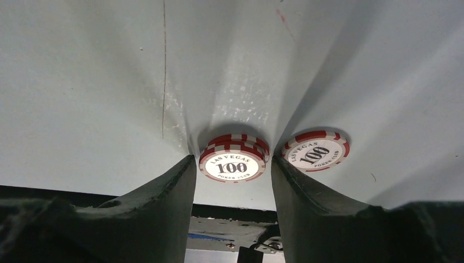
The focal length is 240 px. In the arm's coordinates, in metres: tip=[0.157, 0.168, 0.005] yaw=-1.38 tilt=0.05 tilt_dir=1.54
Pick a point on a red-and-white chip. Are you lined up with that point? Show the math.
Red-and-white chip: pixel (316, 150)
Where the gripper would land: (232, 160)
Offset right in the picture ≈ 0.050 m
Offset up in the picture ≈ 0.014 m
Picture right, in the arm's axes = (cos(yaw), sin(yaw)) = (cos(-1.38), sin(-1.38)) = (0.190, -0.982)
Picture up, in the arm's axes = (-sin(yaw), cos(yaw)) = (0.982, 0.190)
Move = offset right × picture right + offset up × picture up = 0.050 × (0.190, -0.982) + 0.014 × (0.982, 0.190) = (0.023, -0.046) m
New position = tip + move = (0.157, 0.168) + (0.023, -0.046) = (0.180, 0.122) m
Distance to move = √(0.023² + (-0.046)²) = 0.051 m
Lined up (within 0.02 m)? 0.051 ≥ 0.02, so no
